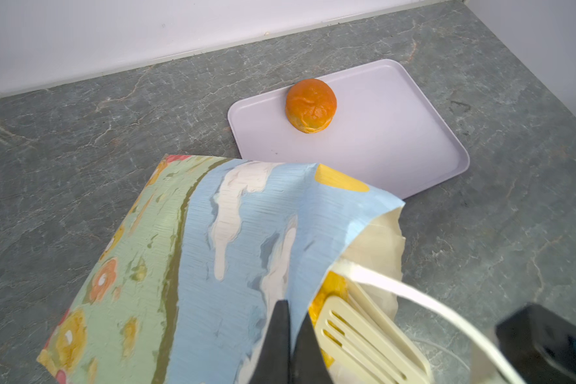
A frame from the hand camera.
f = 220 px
1. How far to go forward till I'm level with the lilac tray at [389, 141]? Give it in centimeters. Format: JSON
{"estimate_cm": 33.4}
2. How far to go forward till I'm level with the round bun? Give it in centimeters. Format: JSON
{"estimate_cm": 33.7}
3. What would it take, sideways and vertically, for the arm to point at the round bun? Give it in centimeters. Format: JSON Count right and up as positive.
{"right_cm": 4.8, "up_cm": 4.8}
4. sideways move needed to align with the lilac tray? Give it in centimeters. Format: JSON Use signs: + is right.
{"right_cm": 19.5}
